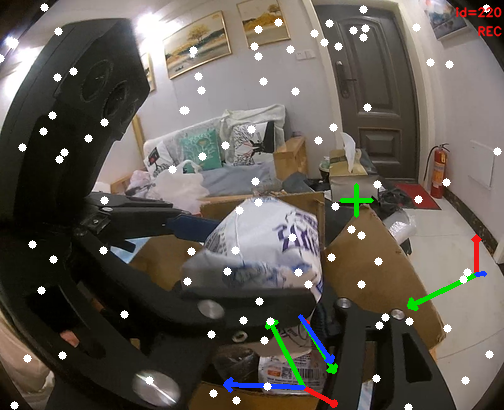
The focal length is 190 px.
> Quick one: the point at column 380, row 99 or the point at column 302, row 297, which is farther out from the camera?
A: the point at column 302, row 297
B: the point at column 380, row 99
B
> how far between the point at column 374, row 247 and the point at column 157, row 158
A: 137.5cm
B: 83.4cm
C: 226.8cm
C
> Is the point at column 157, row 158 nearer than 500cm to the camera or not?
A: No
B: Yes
B
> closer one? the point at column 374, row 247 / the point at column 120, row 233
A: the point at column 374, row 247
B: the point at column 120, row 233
B
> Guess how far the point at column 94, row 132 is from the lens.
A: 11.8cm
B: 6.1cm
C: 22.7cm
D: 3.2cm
B
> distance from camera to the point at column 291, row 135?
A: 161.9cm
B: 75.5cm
A
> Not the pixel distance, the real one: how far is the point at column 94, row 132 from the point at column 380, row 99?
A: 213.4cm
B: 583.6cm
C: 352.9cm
A
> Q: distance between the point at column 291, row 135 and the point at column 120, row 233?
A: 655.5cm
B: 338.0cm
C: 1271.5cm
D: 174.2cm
D
